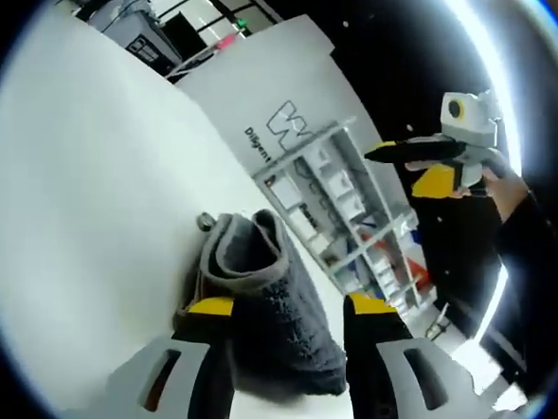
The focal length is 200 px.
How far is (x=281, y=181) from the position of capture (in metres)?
2.35

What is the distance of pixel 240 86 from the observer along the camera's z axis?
2215mm

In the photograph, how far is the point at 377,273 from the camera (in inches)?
109.31

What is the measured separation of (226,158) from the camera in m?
0.69

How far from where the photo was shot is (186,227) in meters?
0.18

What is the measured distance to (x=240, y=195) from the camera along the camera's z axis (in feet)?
1.66

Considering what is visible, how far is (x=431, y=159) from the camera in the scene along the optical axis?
206 millimetres

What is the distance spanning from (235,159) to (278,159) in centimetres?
182.0

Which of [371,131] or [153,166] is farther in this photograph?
[371,131]

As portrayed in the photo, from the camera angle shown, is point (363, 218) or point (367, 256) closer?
point (367, 256)

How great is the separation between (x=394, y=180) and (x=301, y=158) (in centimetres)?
167.3

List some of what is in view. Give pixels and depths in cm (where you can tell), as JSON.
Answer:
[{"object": "white lettered panel", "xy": [276, 85], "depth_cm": 229.3}, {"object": "folded grey towel", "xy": [271, 308]}, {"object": "white table", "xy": [95, 218]}]

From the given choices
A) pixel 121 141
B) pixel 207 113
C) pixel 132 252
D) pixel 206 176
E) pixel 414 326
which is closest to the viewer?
pixel 132 252

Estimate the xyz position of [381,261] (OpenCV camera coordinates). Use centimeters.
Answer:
(155.1, 79.4, 271.5)

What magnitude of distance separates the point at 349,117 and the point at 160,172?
2.95 m

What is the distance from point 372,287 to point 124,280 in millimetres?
4347

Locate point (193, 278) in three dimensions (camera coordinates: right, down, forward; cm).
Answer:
(-6.9, 5.5, 14.4)

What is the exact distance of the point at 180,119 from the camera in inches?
15.43
